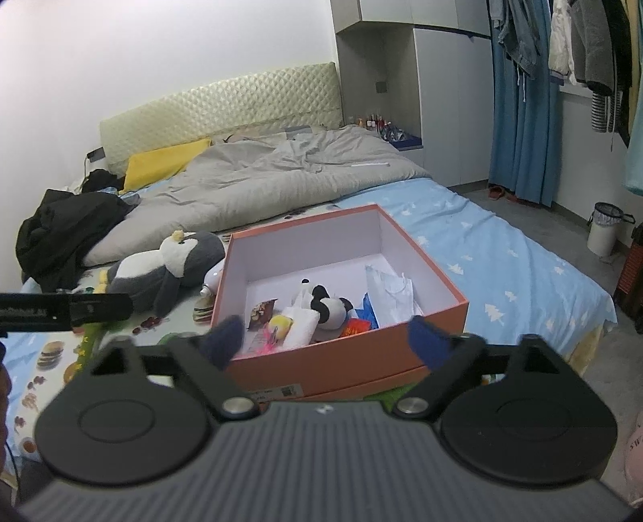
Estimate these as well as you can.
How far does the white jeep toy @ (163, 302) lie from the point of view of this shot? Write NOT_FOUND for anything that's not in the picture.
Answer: NOT_FOUND
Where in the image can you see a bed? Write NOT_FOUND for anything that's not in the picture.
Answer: (502, 261)
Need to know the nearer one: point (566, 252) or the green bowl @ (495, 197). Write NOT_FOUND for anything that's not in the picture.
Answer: NOT_FOUND
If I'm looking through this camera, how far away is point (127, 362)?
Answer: 0.07 m
